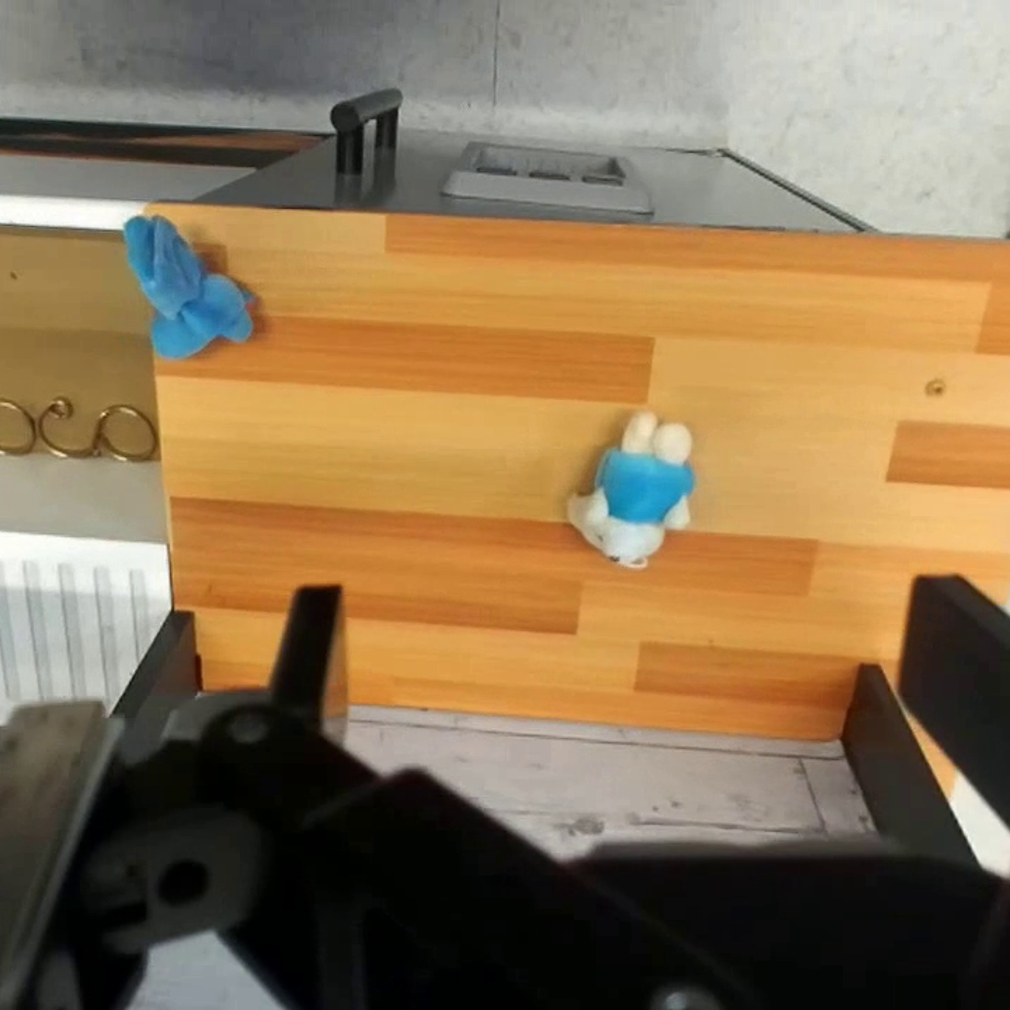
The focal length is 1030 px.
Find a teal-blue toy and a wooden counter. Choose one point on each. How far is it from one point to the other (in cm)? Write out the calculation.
Teal-blue toy: pixel (192, 292), depth ≈ 41.5 cm
Wooden counter: pixel (828, 324), depth ≈ 43.8 cm
Difference in the image plane ≈ 26.4 cm
Depth difference = 43.8 − 41.5 = 2.3 cm
Total distance = √(difference in the image plane² + depth difference²) = √(26.4² + 2.3²) = 26.5 cm
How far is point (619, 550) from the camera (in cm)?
47.4
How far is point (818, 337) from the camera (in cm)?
44.0
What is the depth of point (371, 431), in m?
0.476
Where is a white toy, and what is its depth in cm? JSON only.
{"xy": [641, 488], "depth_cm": 45.7}
